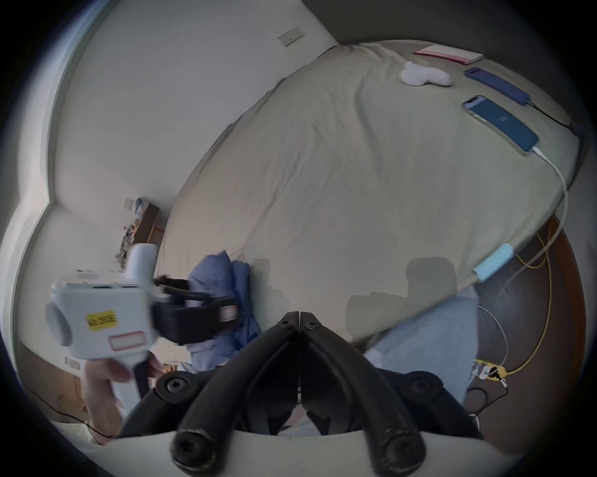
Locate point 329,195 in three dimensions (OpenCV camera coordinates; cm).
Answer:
(4.8, -6.8, 27.0)

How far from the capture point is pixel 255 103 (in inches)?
41.07

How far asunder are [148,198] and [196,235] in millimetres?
1572

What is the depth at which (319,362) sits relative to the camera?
67 mm

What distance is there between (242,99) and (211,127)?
13.29 inches

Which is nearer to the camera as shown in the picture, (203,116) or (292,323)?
(292,323)

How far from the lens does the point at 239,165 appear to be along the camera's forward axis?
585 millimetres

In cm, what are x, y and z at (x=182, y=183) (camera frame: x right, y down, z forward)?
(-116.2, -54.9, 146.6)

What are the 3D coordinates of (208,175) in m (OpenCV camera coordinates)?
(-0.502, -0.353, 0.863)

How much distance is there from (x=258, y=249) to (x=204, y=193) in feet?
1.974

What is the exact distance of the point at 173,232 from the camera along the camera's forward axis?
0.936 metres

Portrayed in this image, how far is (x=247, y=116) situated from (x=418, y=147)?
1142mm

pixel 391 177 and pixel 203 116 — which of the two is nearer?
pixel 391 177

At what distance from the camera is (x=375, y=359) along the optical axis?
14.5 centimetres

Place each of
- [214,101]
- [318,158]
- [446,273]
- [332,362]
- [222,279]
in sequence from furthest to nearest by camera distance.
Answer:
[214,101], [318,158], [222,279], [446,273], [332,362]

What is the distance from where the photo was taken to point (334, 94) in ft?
1.323

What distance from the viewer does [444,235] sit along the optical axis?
0.147 m

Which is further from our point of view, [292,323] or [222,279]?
[222,279]

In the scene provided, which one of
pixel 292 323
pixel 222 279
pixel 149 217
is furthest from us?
pixel 149 217

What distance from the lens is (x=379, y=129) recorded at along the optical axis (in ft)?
0.838

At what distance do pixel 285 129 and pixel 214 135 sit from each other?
3.635 feet

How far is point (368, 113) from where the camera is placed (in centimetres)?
28.7
